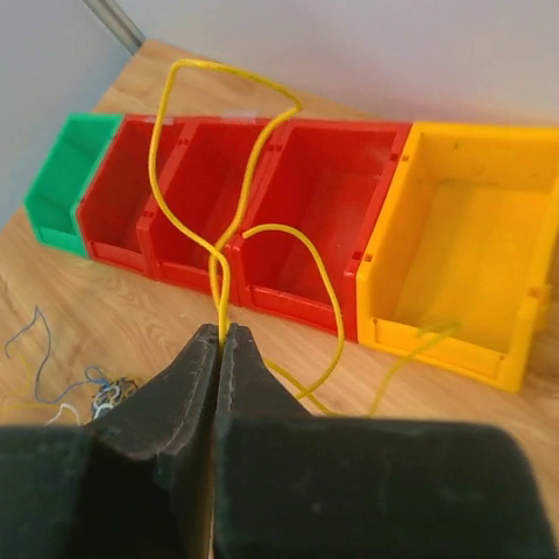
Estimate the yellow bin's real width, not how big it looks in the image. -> 11.9 centimeters
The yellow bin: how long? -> 18.1 centimeters
